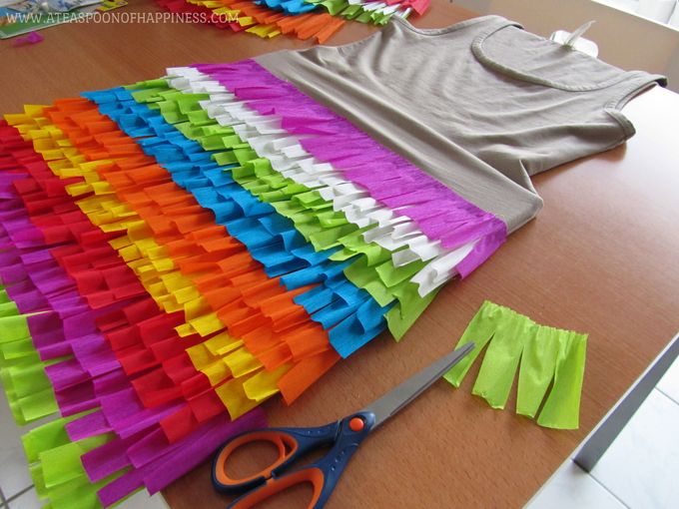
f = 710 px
- Longest visible extent of the fringed paper scrap? (in inches)
- 3.8 inches
- How wide is the fringed paper scrap, for grasping purposes? (in inches)
- 2.7 inches
- Checking: how far is the green crepe paper strip near (295,206) from my camera right now? (in inches)
- 23.0 inches
- Camera distance of the fringed paper scrap? (in inches)
- 20.3 inches
